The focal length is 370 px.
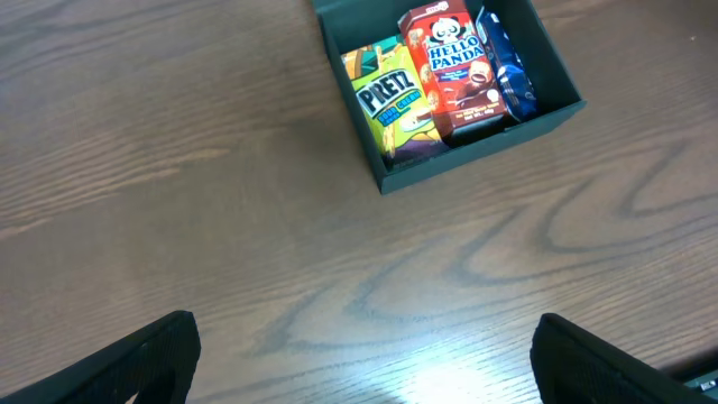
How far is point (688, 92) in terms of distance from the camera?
40.7cm

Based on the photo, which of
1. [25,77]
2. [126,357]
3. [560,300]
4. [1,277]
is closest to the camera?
[126,357]

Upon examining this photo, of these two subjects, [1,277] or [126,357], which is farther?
[1,277]

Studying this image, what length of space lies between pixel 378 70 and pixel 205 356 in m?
0.36

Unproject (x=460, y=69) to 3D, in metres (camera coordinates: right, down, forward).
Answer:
(0.101, -0.137, 0.373)

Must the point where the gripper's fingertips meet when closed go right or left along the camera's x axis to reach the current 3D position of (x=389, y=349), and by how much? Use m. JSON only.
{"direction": "right", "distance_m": 0.029}

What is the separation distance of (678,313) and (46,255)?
68.4 cm

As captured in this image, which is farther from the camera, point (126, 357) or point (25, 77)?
point (25, 77)

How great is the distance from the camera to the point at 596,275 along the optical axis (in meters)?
0.38

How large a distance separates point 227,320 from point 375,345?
0.525ft

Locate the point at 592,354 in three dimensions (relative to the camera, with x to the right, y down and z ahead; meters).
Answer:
(0.046, 0.030, 0.071)

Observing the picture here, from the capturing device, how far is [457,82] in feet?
1.22

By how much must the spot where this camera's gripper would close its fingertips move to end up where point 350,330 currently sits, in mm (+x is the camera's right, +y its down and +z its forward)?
(-11, 100, 285)

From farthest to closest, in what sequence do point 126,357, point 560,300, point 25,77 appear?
1. point 25,77
2. point 560,300
3. point 126,357

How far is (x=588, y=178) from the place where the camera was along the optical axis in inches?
15.58

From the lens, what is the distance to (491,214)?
39.4 centimetres

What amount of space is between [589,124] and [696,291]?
20.3 cm

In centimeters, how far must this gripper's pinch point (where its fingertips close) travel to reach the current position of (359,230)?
30.3

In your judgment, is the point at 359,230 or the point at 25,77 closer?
the point at 359,230

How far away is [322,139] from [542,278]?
0.924 feet

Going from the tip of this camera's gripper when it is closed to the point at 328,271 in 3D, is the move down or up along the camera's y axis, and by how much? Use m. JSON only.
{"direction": "down", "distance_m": 0.040}

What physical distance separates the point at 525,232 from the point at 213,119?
0.38 metres

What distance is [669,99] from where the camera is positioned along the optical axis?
0.41 m

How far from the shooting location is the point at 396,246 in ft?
1.29

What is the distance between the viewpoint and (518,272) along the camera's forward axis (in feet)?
1.25

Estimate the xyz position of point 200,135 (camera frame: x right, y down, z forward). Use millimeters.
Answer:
(-190, -79, 426)

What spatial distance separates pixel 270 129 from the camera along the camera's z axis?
16.66 inches
